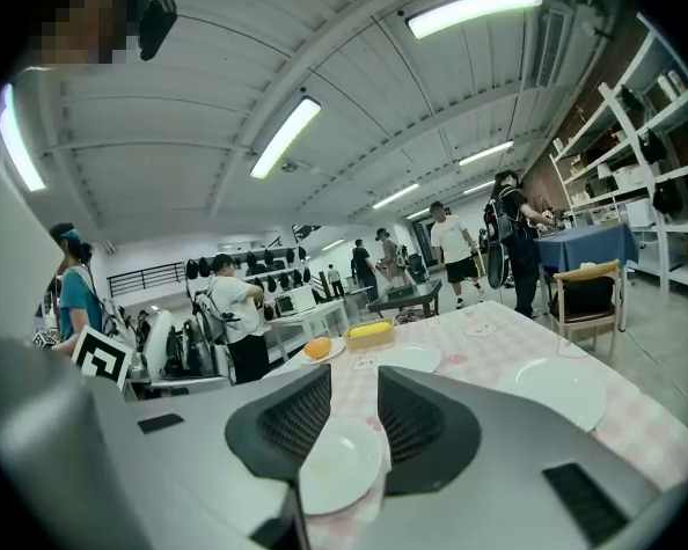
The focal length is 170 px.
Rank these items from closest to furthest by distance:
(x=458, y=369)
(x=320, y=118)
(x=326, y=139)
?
(x=458, y=369) < (x=320, y=118) < (x=326, y=139)

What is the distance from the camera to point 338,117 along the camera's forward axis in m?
1.814

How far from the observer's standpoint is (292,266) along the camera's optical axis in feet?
10.440

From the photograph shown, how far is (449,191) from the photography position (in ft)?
15.814

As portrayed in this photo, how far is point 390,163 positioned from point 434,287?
115.51 inches

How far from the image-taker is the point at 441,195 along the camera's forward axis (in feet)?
16.370

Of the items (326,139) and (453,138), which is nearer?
(326,139)

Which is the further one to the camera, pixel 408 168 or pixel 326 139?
pixel 408 168

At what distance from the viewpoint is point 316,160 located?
2552 mm

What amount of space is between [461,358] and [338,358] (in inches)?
13.22

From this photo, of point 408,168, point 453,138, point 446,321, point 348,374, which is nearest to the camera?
point 348,374

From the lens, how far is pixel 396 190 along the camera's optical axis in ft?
14.647

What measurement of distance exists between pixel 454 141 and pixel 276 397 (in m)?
4.408

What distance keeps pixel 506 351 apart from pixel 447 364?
4.68 inches

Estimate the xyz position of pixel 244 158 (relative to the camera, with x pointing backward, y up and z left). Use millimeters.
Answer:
(-1944, 1572, 1341)

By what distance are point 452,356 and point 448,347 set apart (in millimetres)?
37

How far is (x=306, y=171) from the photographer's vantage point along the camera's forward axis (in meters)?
2.785

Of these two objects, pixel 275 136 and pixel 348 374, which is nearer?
pixel 348 374

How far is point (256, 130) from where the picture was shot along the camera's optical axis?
143.5 centimetres

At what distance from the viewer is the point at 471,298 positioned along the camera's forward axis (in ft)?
8.437

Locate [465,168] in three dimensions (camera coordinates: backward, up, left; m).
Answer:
(-3.645, 2.870, -3.174)

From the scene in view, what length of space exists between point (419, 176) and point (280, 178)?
3386 mm

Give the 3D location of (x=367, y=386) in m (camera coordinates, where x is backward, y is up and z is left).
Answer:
(-0.317, -0.226, -0.047)
